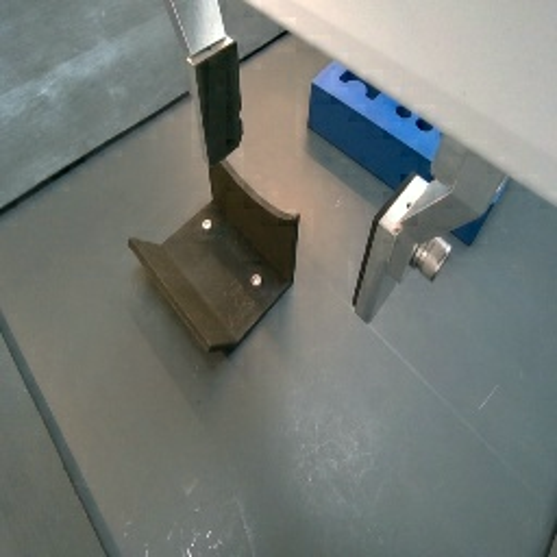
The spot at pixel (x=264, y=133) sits 45 centimeters from the camera.
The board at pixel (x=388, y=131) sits 37 centimeters from the camera.
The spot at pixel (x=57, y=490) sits 24 centimeters from the camera.
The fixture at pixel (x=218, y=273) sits 34 centimeters from the camera.
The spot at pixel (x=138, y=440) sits 27 centimeters from the camera.
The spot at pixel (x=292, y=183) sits 41 centimeters from the camera.
